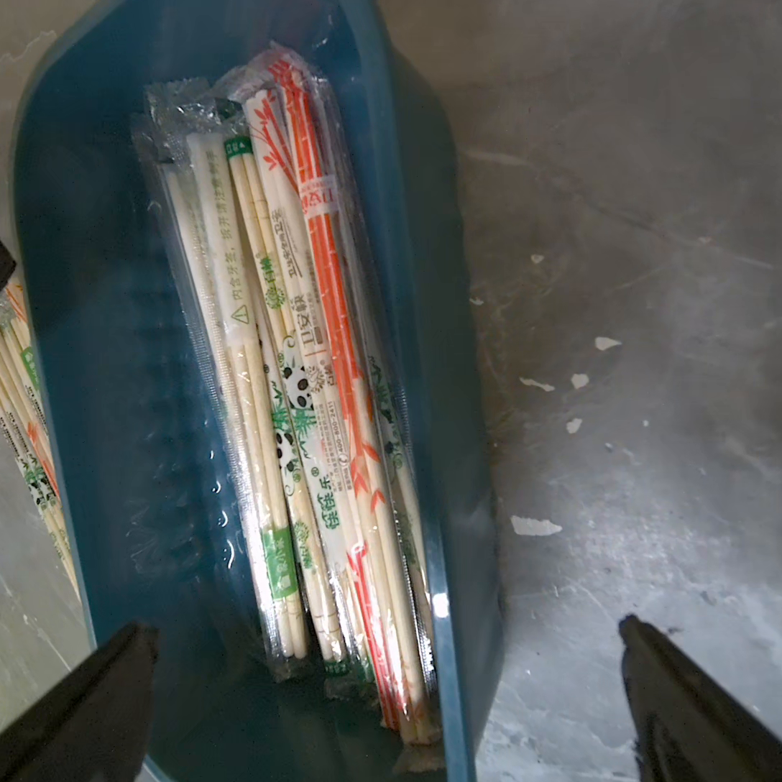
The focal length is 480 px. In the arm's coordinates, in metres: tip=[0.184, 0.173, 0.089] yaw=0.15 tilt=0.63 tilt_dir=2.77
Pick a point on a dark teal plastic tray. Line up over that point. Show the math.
Dark teal plastic tray: pixel (249, 736)
Where the gripper would land: (502, 494)
Offset right in the picture: about -0.078 m
Offset up in the picture: about -0.092 m
Picture right, in the arm's axes = (cos(yaw), sin(yaw)) = (cos(0.15), sin(0.15)) = (0.989, 0.149)
Picture up, in the arm's axes = (-sin(yaw), cos(yaw)) = (-0.149, 0.989)
Move = offset right * picture right + offset up * picture up = -0.078 * (0.989, 0.149) + (-0.092) * (-0.149, 0.989) = (-0.063, -0.103) m
Target = tip + move = (0.184, 0.173) + (-0.063, -0.103) = (0.121, 0.070) m
Length of the move = sqrt((-0.063)^2 + (-0.103)^2) = 0.121 m
Lined up to begin with (within 0.02 m)? 0.121 >= 0.02, so no
